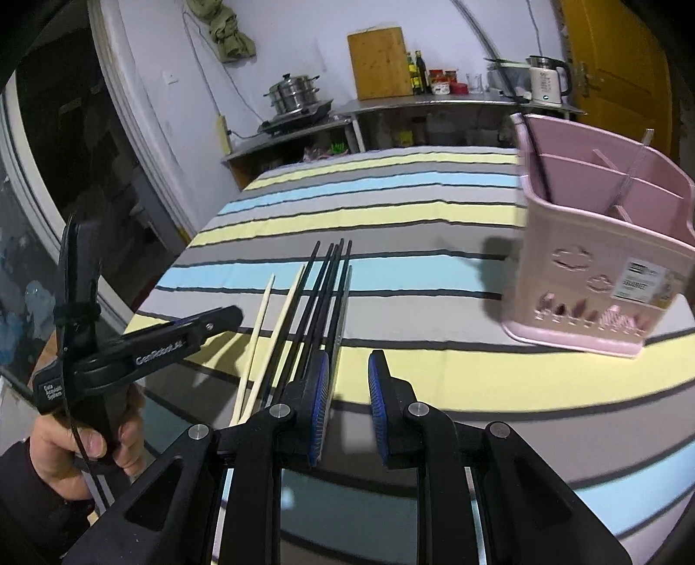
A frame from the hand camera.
Question: Camera distance of pixel (x=372, y=195) (mm)? Just the number.
Answer: 369

Question: What depth would a depth sensor at the camera report for pixel (x=216, y=269) (mm)? Just the number.
Answer: 345

Question: Depth check: which is nearer the camera, pixel (x=147, y=309) or pixel (x=213, y=240)?
Answer: pixel (x=147, y=309)

Question: dist pixel (x=117, y=287) to pixel (x=527, y=291) (mm)? Just the number.
Answer: 3290

Question: Tell me the distance between pixel (x=213, y=240) and pixel (x=372, y=195). Give it in mm. Just the number.
Answer: 275

